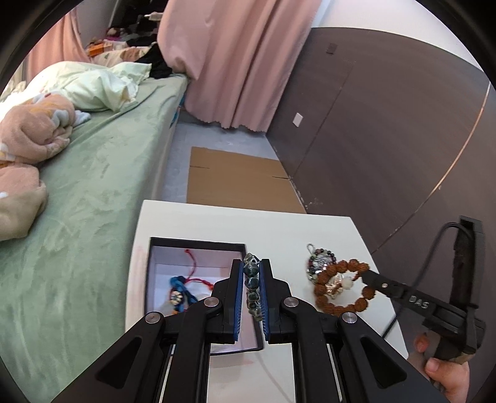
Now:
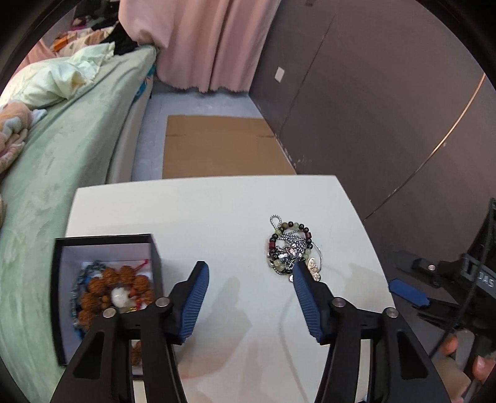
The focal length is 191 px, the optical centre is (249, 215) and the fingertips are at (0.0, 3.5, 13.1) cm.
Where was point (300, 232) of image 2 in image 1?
[327, 257]
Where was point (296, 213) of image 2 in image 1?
[323, 243]
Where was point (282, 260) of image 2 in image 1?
[318, 274]
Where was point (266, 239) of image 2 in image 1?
[305, 259]
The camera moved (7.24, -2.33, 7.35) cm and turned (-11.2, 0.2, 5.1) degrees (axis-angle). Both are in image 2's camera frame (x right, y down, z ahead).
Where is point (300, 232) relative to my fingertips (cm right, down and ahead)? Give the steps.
Match in image 1: (327, 257)
Lens distortion: too large to triangulate
Depth ≈ 23.7 cm
Right of the camera = (x - centre x) × depth / focal length = (300 - 249) × 23.7 / 191 = 6.3 cm
Down from the camera = (y - centre y) × depth / focal length = (232 - 215) × 23.7 / 191 = 2.1 cm
From the fingertips = (right, down, depth) - fingertips = (6.3, 2.1, 23.7) - (0.0, 3.5, 13.1) = (6.3, -1.4, 10.6) cm
Would the fingertips close on that exact spot? no
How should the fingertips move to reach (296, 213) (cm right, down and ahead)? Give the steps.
Match in image 1: (323, 243)
Lens distortion: too large to triangulate
Depth ≈ 26.2 cm
Right of the camera = (x - centre x) × depth / focal length = (296 - 249) × 26.2 / 191 = 6.4 cm
Down from the camera = (y - centre y) × depth / focal length = (213 - 215) × 26.2 / 191 = -0.3 cm
From the fingertips = (right, down, depth) - fingertips = (6.4, -0.3, 26.2) - (0.0, 3.5, 13.1) = (6.4, -3.8, 13.1) cm
Would the fingertips close on that exact spot? no
